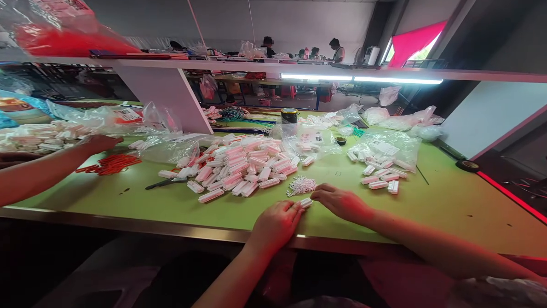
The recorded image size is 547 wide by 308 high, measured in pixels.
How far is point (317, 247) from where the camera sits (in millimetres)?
320

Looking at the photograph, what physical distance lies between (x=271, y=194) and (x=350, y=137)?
1.600ft

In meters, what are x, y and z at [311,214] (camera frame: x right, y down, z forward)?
(0.090, 0.187, 0.343)

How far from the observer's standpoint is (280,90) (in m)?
3.540

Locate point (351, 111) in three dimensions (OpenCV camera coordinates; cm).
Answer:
(37.1, -26.9, 65.2)

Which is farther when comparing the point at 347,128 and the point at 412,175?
the point at 347,128

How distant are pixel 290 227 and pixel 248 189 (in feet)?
0.561

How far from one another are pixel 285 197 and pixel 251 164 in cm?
16.1

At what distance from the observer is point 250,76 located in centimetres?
228.2

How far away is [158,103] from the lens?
0.650m

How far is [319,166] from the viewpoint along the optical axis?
1.641 feet

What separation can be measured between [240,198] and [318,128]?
1.753 feet

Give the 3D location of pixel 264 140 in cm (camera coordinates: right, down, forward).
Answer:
(-2.5, -5.9, 51.3)

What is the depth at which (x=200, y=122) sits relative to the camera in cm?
69.3

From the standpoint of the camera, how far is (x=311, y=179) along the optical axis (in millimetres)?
438

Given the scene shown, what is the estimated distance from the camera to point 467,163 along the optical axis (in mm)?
419

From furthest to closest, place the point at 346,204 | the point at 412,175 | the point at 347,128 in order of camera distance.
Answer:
the point at 347,128 > the point at 412,175 > the point at 346,204

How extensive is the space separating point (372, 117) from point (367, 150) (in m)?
0.422

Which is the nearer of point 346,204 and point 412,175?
point 346,204

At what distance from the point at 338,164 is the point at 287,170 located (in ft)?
0.621

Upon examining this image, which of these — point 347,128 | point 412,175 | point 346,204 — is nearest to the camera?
point 346,204

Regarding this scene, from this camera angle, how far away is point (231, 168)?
45.1 centimetres
